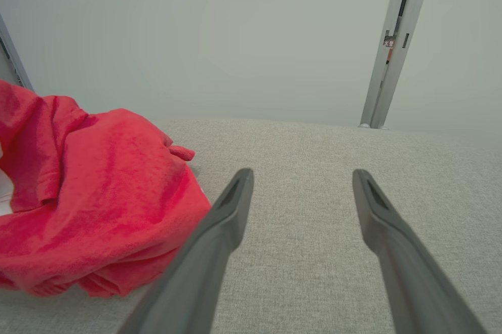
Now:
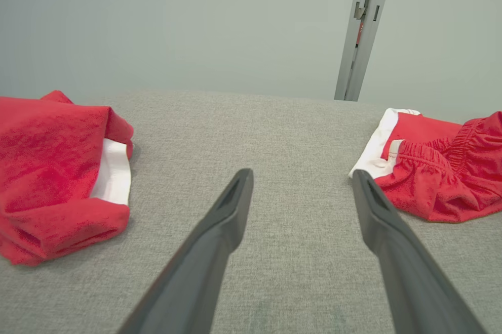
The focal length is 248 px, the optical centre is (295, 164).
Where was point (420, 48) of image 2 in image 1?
[449, 74]
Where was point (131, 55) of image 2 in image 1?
[171, 79]
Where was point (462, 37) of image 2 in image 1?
[492, 64]
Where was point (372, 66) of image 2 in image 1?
[400, 91]
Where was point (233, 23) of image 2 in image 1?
[267, 50]
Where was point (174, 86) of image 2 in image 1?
[208, 108]
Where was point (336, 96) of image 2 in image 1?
[362, 119]
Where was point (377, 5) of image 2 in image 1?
[407, 33]
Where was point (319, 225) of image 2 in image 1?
[360, 267]
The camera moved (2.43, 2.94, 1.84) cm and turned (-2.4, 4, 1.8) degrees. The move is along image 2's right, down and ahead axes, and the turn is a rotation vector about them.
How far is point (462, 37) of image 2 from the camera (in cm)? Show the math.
In image 1: (492, 64)
Lens distortion: too large to triangulate
Estimated depth ~ 64.8 cm
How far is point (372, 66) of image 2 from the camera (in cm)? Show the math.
In image 1: (400, 91)
Lens distortion: small
Corrected for the turn = (400, 91) rotated by (2.4, -4, -1.8) degrees = (379, 79)
Parallax in y = 79 - 66 = 13 px
Pixels from centre = 79 - 164 = -85 px
Depth = (focal length * move down - pixels from centre * move ahead) / parallax = (248 * 2.94 - (-85) * 1.84) / 13 = (729.12 - (-156.4)) / 13 = 885.52 / 13 = 68.1 cm
